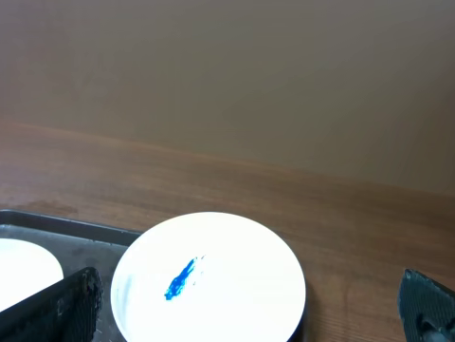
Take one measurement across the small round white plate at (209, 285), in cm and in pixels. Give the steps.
True span ≈ 18.3 cm
Edge pixels: (113, 277), (303, 277)
Span in pixels = 303 - 113 = 190 px
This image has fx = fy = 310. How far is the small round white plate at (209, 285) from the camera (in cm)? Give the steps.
Distance = focal length × true span / span in pixels = 310 × 18.3 / 190 = 29.9 cm
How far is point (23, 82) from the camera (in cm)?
64.7
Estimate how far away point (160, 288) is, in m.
0.300
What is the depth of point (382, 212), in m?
0.513
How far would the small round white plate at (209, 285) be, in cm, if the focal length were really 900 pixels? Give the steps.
Distance = focal length × true span / span in pixels = 900 × 18.3 / 190 = 86.7 cm
